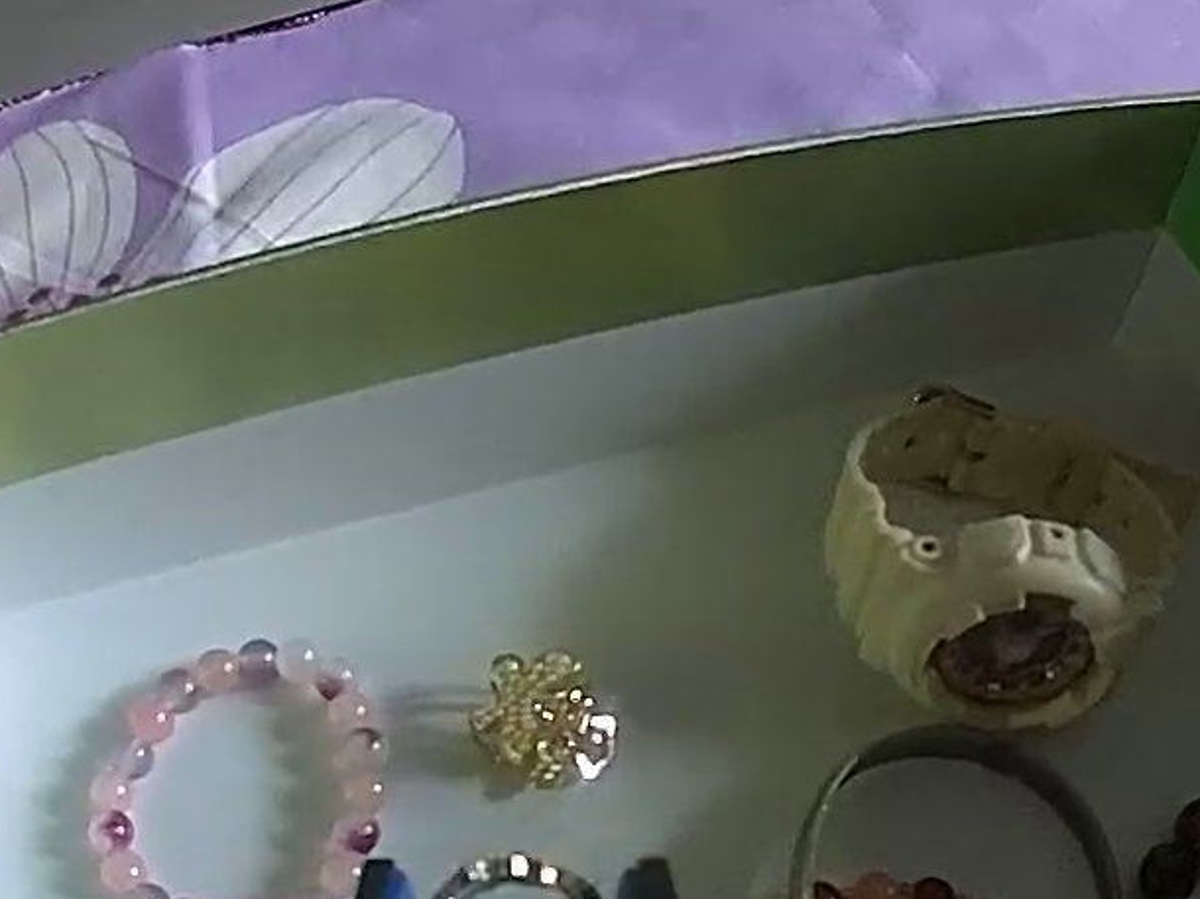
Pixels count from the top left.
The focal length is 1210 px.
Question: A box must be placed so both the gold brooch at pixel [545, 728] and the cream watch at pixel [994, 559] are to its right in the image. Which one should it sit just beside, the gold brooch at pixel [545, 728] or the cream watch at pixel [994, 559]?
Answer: the gold brooch

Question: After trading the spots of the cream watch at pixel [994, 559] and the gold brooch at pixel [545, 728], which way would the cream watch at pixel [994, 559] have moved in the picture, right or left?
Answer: left

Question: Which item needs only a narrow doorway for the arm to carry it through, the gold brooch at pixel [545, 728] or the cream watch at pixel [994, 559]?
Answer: the gold brooch

